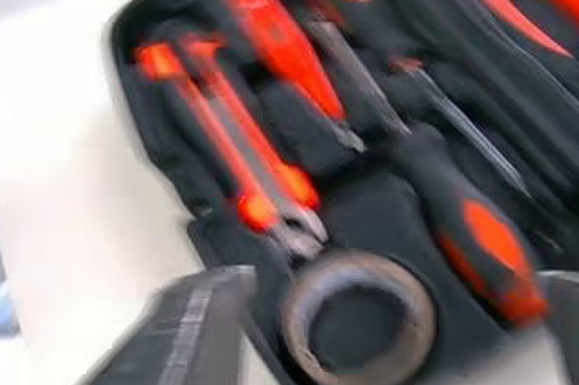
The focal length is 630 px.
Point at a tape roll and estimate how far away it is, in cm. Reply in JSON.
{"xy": [337, 274], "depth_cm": 22.7}
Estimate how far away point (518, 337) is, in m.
0.21
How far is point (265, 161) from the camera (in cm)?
26.1
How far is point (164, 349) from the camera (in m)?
0.07
